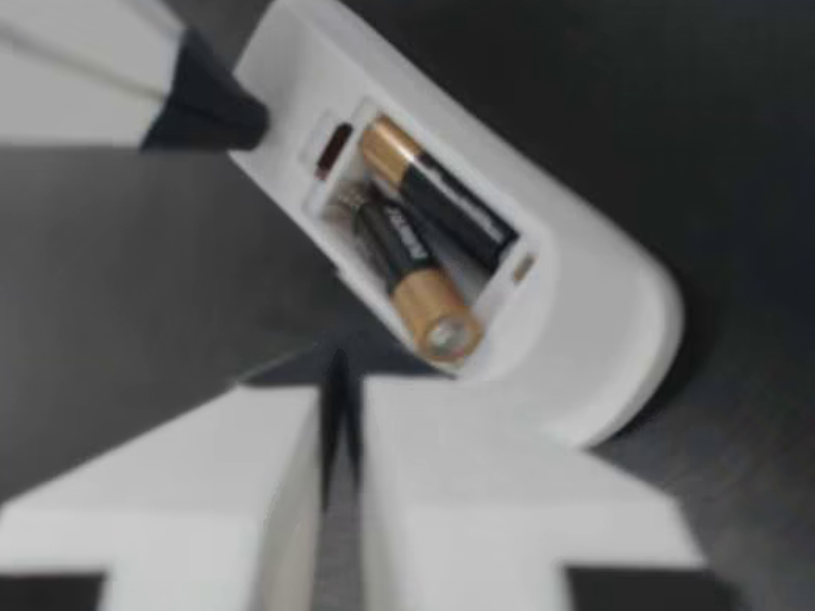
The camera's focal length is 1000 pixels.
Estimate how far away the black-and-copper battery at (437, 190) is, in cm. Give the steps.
Actual span ≈ 1.0 cm
Endpoints: (421, 210), (450, 176)
Apparent span = √((450 − 421)² + (210 − 176)²) = 45 px
Depth = focal length × actual span / apparent span = 1000 × 1.0 / 45 = 22.2 cm
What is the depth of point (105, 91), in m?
0.219
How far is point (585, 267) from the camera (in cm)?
19.7
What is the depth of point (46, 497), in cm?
7.2
